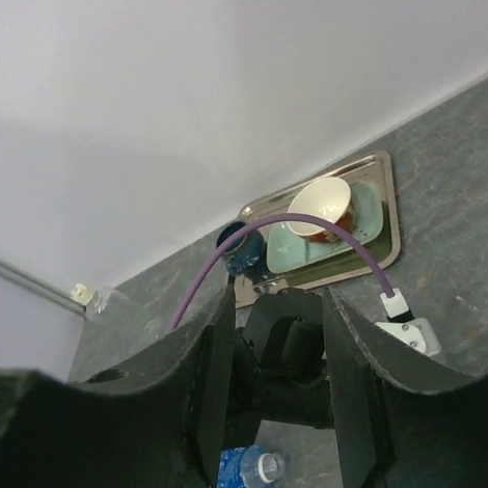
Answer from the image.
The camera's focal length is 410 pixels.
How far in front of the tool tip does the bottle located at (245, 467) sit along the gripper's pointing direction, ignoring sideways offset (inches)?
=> That'd be 1 in.
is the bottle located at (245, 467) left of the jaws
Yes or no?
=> yes
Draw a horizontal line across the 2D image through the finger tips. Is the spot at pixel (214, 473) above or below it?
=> The spot at pixel (214, 473) appears below the finger tips in the 2D image.
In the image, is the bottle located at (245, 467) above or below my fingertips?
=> The bottle located at (245, 467) appears below the fingertips in the image.
